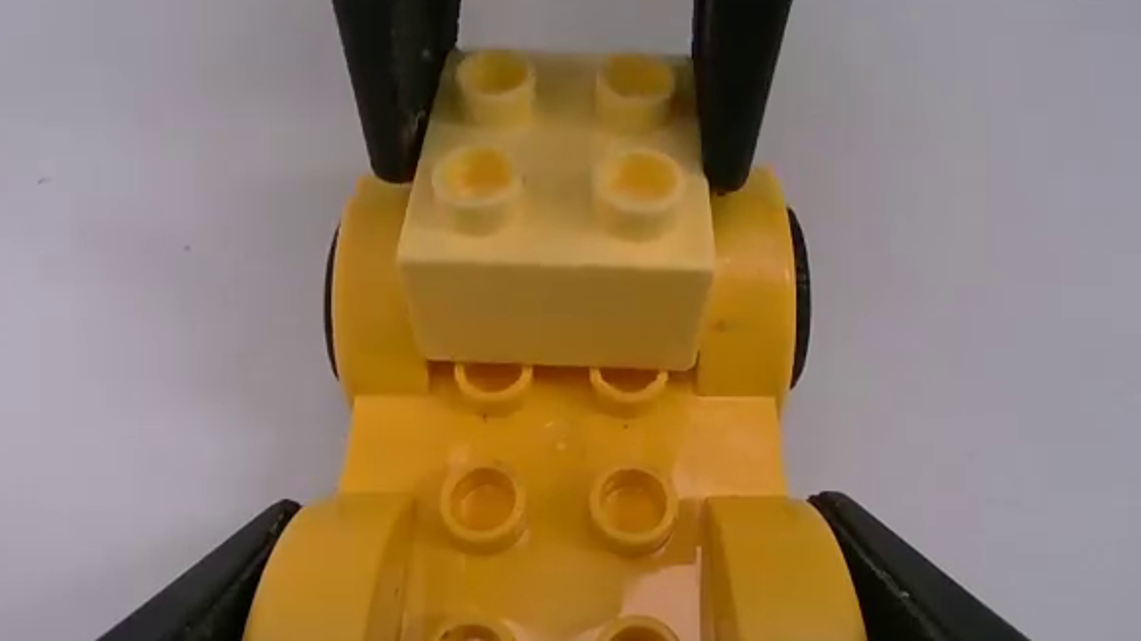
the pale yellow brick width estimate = 3.2 cm
